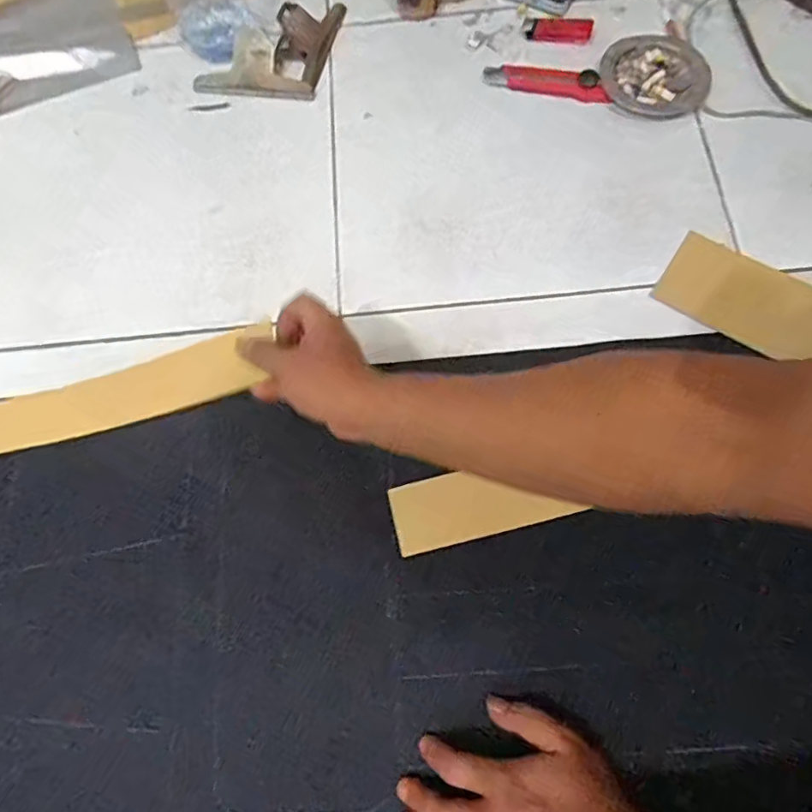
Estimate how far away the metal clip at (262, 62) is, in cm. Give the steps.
Edge pixels: (194, 91), (346, 8)
Actual span parallel to the image plane ≈ 20.3 cm
Span in the image = √((346 − 194)² + (91 − 8)²) = 173 px
Focal length ≈ 590 px
Depth = focal length × actual span ÷ span in the image = 590 × 20.3 ÷ 173 = 69.2 cm
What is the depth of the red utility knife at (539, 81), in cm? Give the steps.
Edge pixels: (483, 79), (604, 88)
Actual span parallel to the image plane ≈ 13.5 cm
Span in the image = √((604 − 483)² + (88 − 79)²) = 121 px
Depth = focal length × actual span ÷ span in the image = 590 × 13.5 ÷ 121 = 65.8 cm
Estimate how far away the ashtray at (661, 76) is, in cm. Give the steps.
Edge pixels: (597, 72), (711, 72)
Actual span parallel to the image plane ≈ 12.6 cm
Span in the image = 711 − 597 = 114 px
Depth = focal length × actual span ÷ span in the image = 590 × 12.6 ÷ 114 = 65.2 cm
